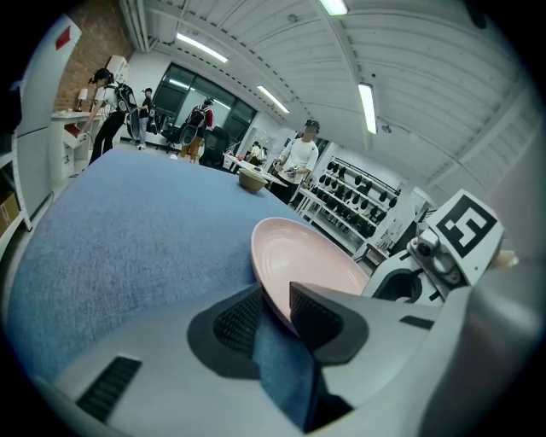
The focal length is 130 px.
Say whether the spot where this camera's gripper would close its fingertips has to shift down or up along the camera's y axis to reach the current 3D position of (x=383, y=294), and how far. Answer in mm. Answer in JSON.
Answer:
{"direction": "down", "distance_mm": 40}

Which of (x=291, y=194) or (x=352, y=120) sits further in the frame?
(x=352, y=120)

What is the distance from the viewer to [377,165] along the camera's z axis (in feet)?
15.882

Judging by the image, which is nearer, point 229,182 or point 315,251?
point 315,251

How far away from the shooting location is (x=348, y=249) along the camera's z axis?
297.3 centimetres

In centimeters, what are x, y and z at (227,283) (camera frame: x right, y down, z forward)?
(-4.9, 7.0, 12.6)

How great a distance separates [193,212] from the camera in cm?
19.4

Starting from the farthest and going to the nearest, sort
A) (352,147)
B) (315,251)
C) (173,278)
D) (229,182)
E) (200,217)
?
(352,147) → (229,182) → (315,251) → (200,217) → (173,278)

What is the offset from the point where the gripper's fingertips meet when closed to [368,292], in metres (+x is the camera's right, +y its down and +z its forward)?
(0.113, 0.039, 0.016)

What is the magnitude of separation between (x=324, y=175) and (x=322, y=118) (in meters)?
1.722

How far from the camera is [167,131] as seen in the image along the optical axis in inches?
104.26

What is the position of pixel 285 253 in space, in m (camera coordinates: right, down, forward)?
(0.022, 0.060, 0.214)

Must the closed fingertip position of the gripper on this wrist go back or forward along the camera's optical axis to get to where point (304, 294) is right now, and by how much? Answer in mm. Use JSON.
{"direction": "back", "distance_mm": 30}

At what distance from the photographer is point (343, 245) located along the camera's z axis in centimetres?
307.0

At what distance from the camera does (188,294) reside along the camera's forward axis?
0.094 m

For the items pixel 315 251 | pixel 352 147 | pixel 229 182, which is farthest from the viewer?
pixel 352 147

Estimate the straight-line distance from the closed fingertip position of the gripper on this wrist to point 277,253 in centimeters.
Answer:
9.3

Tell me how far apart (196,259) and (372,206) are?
3434mm

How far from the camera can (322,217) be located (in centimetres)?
384.0

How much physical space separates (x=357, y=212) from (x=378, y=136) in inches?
74.85

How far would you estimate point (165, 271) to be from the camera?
0.315 ft

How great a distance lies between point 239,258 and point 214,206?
0.418 ft

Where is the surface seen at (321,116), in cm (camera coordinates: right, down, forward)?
(135.9, -287.3, 292.1)

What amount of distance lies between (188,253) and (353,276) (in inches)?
11.64

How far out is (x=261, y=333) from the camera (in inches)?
3.74

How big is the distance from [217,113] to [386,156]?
17.181 ft

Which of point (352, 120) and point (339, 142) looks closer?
point (352, 120)
